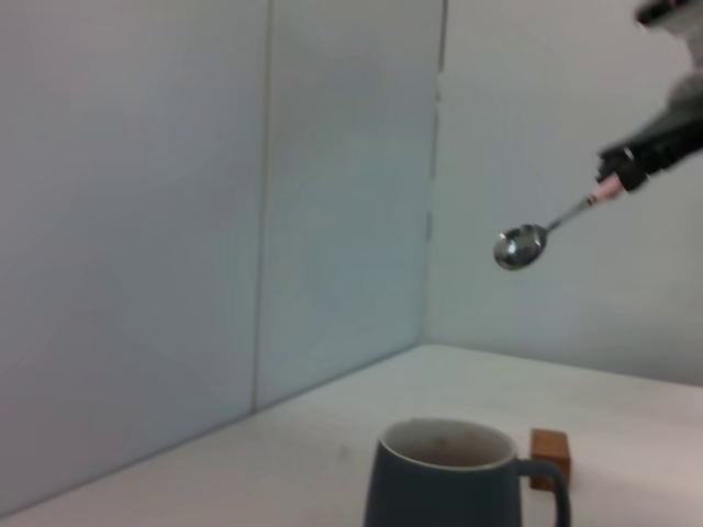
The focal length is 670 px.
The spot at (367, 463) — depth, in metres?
About 0.568 metres from the camera.

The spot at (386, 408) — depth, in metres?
About 0.710 metres from the camera.

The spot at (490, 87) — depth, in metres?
About 0.954 metres from the camera.

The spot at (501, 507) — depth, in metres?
About 0.350 metres from the camera.

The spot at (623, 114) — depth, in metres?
About 0.880 metres from the camera.

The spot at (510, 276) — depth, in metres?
About 0.962 metres from the camera.

